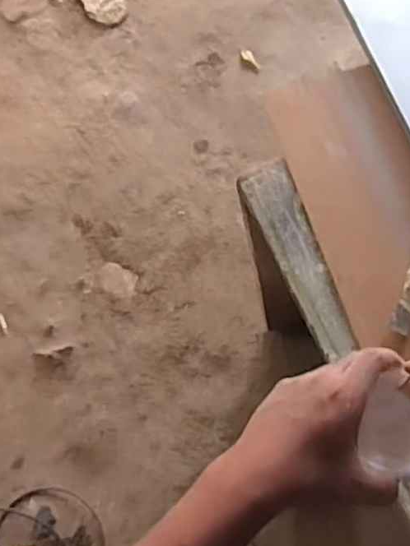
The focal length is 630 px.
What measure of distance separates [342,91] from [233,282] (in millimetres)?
759

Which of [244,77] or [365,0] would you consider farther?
[244,77]

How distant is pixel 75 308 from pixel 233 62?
0.847 metres

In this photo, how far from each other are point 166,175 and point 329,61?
1.923 ft

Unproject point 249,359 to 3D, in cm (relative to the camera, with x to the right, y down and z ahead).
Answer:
(11.5, 21.9, 158.0)

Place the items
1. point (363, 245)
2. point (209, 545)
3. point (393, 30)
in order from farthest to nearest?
point (393, 30), point (363, 245), point (209, 545)

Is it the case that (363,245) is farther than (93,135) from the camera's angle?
No

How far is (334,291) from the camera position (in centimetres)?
86.9

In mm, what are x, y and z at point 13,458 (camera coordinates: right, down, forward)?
(-446, 445, 1593)

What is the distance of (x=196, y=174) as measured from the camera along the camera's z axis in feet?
5.778

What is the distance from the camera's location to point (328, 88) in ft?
3.132

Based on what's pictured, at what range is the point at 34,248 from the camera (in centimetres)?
175.5

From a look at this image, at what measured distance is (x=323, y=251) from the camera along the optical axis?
894 mm

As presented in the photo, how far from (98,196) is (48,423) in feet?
1.983

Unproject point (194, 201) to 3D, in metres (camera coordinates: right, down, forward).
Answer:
(-0.020, -0.192, 1.729)

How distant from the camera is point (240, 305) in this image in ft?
5.305

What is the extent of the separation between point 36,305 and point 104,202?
0.321 m

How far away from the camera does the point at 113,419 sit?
158.0 centimetres

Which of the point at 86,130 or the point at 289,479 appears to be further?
the point at 86,130

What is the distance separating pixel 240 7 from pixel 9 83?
714 millimetres

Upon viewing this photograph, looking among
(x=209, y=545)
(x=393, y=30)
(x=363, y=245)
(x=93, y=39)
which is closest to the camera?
(x=209, y=545)

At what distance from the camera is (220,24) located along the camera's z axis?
1939 millimetres

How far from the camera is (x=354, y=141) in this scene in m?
0.925
